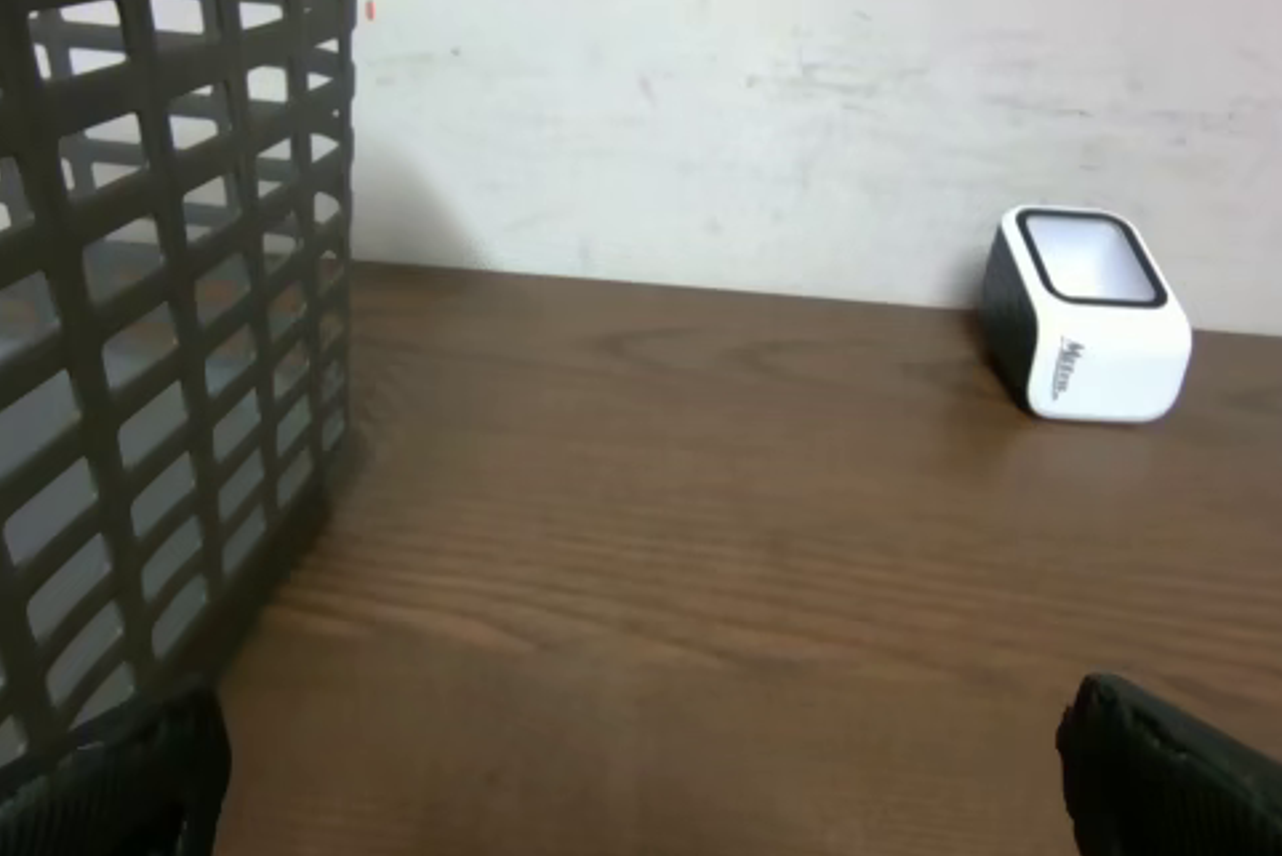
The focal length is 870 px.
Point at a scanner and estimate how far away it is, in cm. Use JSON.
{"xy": [1083, 316], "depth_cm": 45.6}
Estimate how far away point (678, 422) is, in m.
0.461
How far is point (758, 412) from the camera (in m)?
0.474
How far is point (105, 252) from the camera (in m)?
0.195
